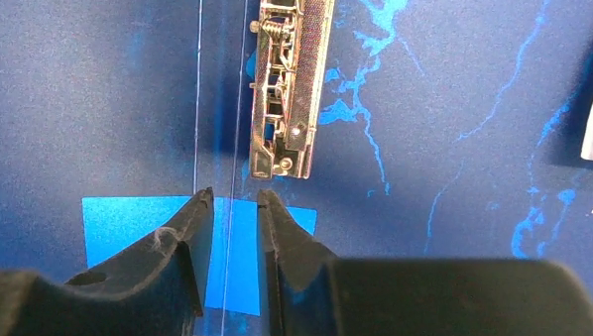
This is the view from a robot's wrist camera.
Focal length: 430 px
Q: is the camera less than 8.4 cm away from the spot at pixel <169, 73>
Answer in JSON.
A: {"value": false}
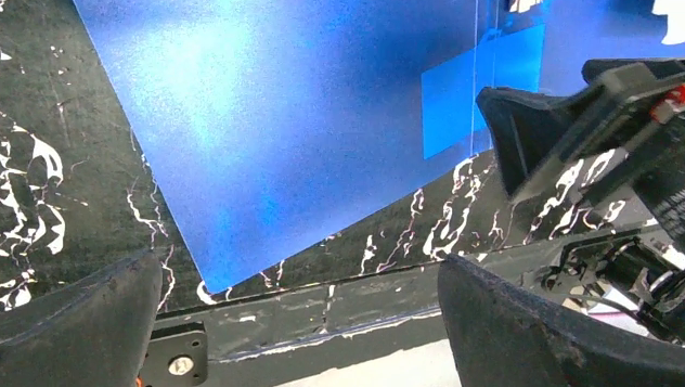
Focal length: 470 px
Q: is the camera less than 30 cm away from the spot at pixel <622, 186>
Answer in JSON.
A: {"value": true}
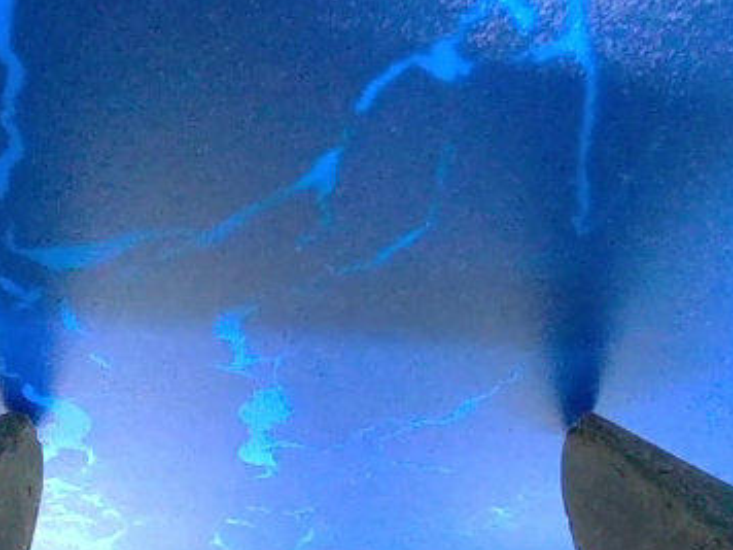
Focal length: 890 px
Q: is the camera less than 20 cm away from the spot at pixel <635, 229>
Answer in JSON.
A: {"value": true}
